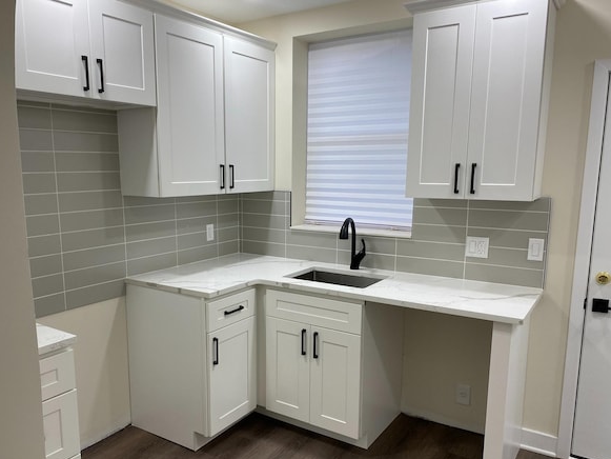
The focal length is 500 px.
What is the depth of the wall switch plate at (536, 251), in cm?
259.4
